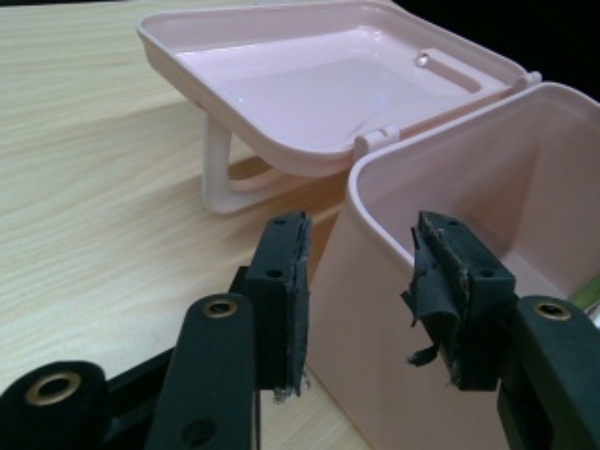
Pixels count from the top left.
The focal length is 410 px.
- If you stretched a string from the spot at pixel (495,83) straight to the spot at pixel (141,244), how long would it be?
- approximately 26.0 cm
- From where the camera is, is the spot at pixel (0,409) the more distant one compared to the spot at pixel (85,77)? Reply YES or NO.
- NO
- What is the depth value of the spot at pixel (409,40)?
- approximately 32.0 cm
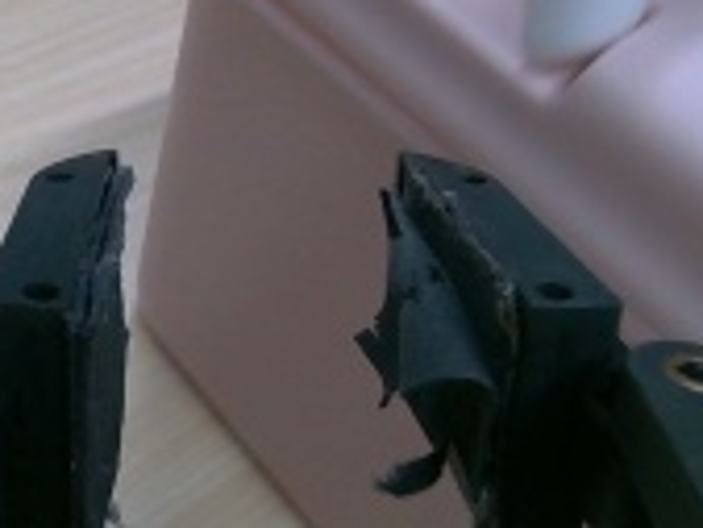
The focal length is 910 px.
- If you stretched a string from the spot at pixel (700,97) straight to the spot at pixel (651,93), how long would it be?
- approximately 0.7 cm
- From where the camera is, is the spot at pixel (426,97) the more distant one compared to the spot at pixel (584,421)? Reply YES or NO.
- YES
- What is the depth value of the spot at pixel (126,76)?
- approximately 31.3 cm
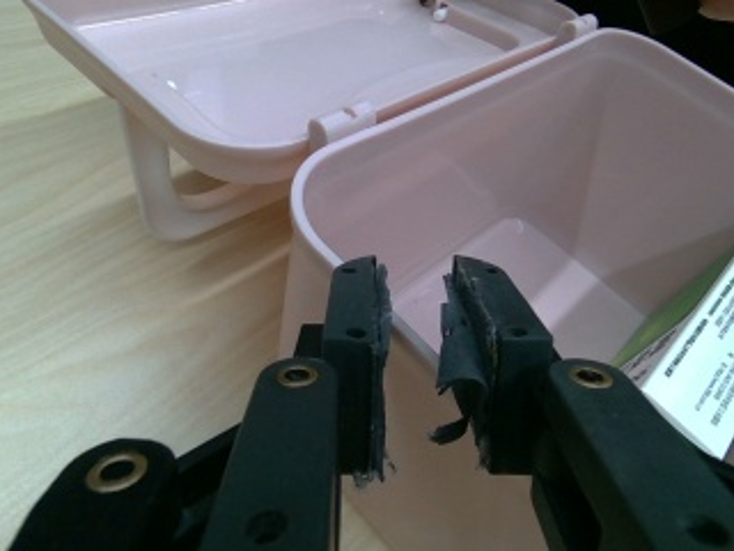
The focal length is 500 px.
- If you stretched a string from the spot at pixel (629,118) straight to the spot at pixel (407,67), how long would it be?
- approximately 11.7 cm
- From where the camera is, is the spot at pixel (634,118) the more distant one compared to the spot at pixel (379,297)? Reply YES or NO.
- YES
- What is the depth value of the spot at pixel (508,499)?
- approximately 9.5 cm
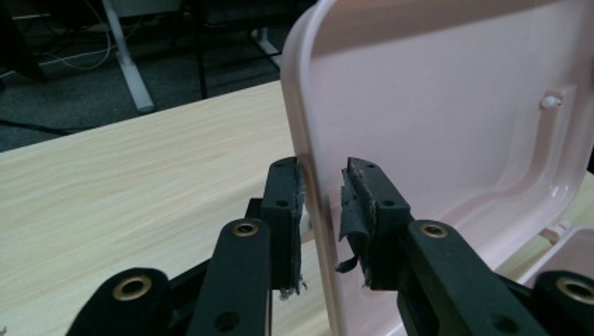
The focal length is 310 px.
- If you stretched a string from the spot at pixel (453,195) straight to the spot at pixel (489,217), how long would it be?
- approximately 4.4 cm
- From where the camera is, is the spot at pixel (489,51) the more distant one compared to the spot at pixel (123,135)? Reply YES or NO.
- NO
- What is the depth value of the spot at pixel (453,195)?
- approximately 20.2 cm
